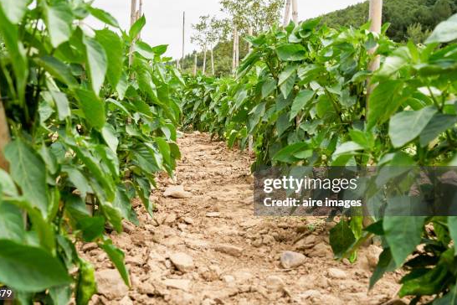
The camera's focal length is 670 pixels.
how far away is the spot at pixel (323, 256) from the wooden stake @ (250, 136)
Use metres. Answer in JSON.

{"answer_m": 1.63}

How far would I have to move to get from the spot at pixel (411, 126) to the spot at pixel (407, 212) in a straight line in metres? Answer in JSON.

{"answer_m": 0.28}

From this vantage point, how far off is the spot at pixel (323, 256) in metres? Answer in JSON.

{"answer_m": 2.80}

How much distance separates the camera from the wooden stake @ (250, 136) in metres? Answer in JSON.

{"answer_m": 4.33}

